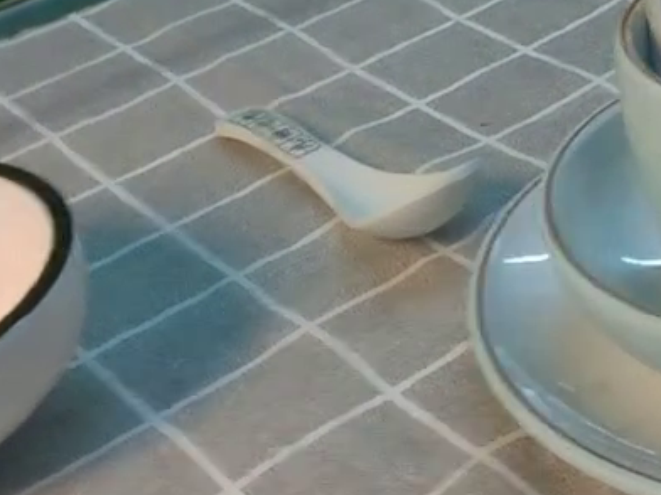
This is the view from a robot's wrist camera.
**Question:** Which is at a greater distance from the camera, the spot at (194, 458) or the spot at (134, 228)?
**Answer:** I'd go with the spot at (134, 228).

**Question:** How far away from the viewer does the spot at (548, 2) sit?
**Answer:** Roughly 56.4 cm from the viewpoint.

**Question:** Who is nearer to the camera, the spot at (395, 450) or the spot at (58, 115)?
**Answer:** The spot at (395, 450) is closer.

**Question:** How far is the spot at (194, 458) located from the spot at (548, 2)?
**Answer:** Roughly 25.0 cm.

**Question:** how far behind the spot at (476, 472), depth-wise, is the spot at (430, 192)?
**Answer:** 6.5 cm.

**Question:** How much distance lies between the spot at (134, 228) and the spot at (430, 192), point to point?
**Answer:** Looks like 10.6 cm.

